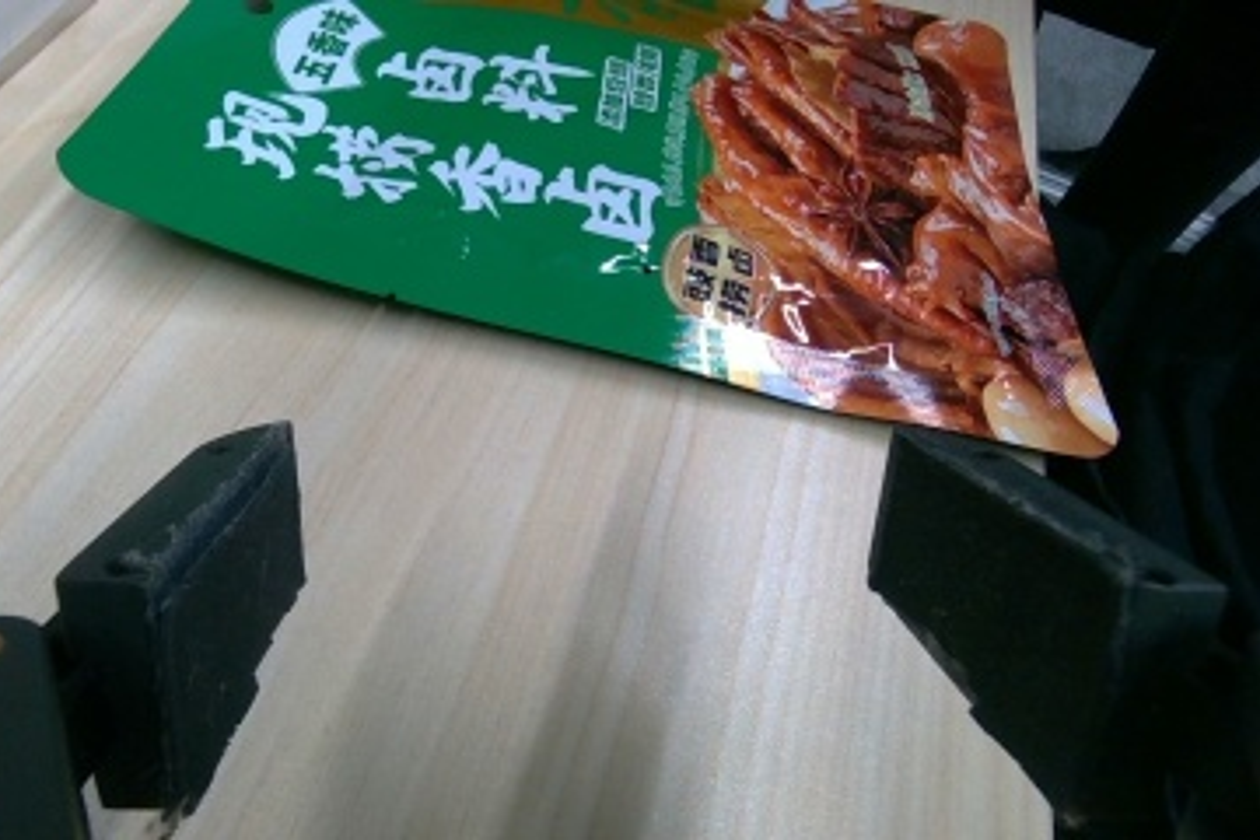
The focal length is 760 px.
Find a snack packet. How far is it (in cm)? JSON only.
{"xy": [687, 183], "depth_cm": 17.5}
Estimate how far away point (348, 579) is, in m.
0.133
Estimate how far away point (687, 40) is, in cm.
20.4
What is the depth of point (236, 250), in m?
0.149
